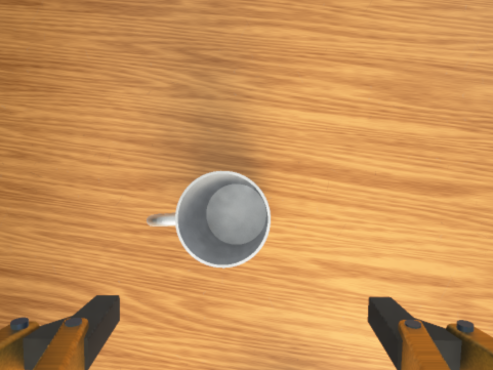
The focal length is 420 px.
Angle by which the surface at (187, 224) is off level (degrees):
86 degrees
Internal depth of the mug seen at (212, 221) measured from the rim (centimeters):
8.6 cm
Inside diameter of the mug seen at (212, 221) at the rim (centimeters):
7.5 cm
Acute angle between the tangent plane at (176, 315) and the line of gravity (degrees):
90 degrees
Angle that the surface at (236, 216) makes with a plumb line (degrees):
90 degrees
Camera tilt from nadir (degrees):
6 degrees
